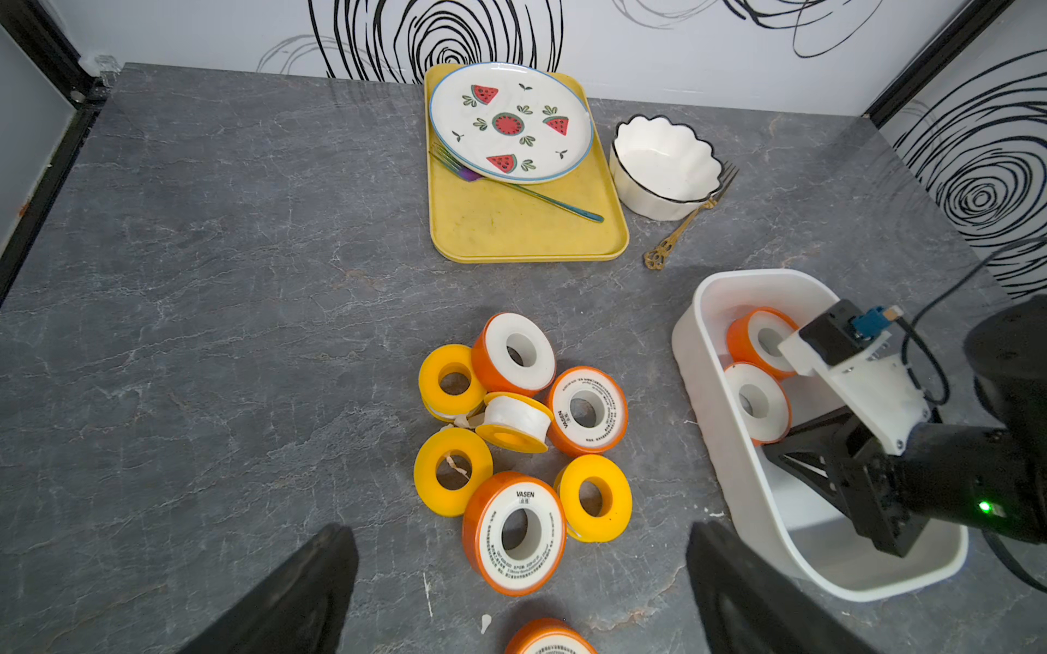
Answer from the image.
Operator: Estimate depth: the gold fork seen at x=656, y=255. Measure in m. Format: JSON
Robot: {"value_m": 0.424}
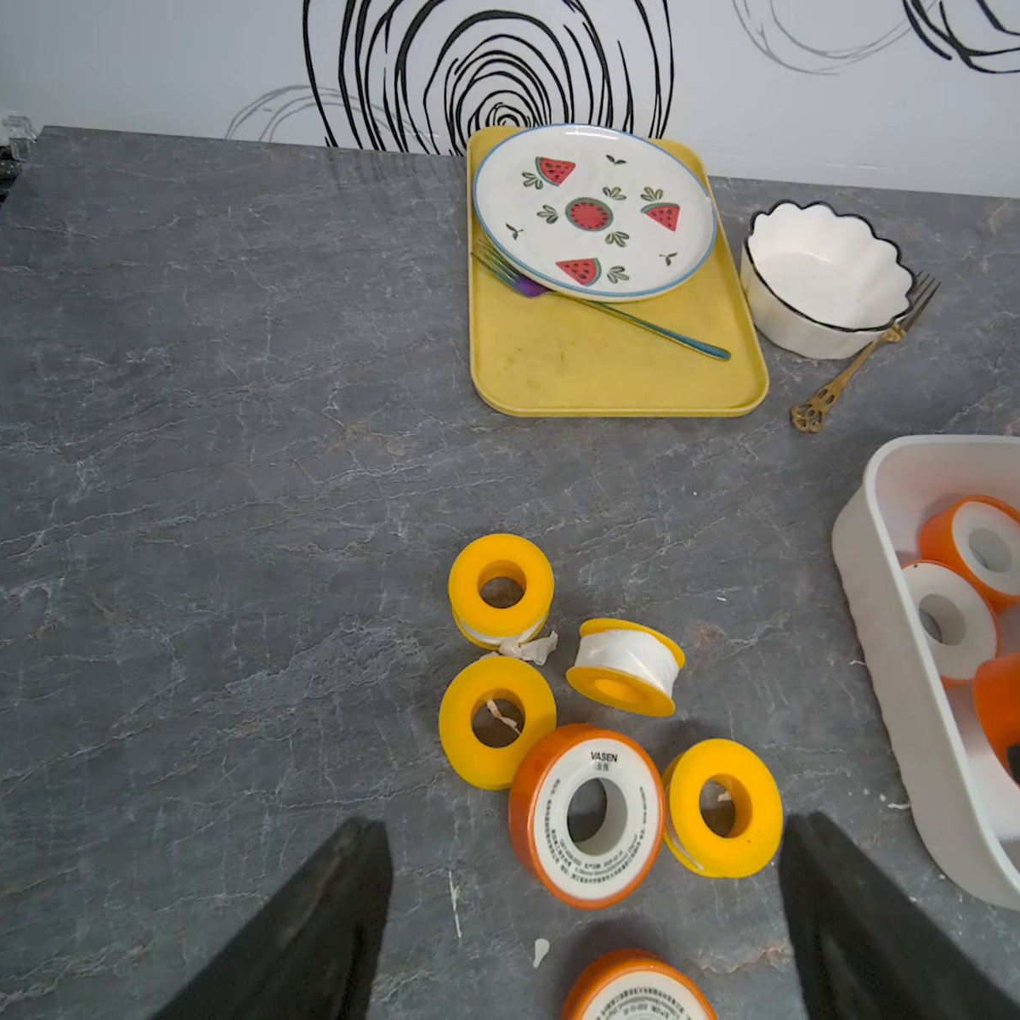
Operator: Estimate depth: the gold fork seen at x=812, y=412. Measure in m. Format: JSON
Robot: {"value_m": 0.435}
